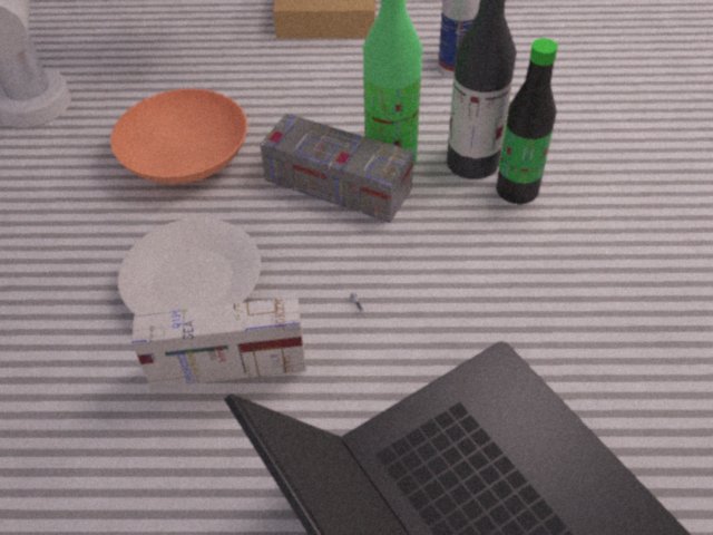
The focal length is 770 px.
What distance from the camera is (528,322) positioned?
3.020ft

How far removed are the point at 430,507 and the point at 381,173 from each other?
0.430 metres

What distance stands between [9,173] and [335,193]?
1.586ft

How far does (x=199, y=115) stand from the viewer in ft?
3.812

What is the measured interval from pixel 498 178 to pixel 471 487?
0.446 metres

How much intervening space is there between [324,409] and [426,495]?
0.492 feet

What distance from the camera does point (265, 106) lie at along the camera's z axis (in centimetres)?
120.0

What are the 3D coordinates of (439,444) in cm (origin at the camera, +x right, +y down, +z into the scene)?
(8.7, 18.6, 80.6)

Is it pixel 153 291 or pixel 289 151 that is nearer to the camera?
pixel 153 291

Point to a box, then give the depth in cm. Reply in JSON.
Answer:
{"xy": [220, 342], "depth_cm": 82.1}

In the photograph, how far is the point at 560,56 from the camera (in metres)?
1.267

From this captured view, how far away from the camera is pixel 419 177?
108.7cm

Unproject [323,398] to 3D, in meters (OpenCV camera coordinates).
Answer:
(-0.037, 0.147, 0.860)

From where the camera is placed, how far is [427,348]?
0.900 metres

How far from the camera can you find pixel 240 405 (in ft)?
2.096

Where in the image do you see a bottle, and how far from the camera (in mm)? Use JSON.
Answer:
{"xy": [528, 128], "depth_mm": 949}

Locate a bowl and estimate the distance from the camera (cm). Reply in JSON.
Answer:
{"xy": [179, 135], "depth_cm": 115.2}

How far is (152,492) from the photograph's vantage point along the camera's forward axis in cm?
79.3
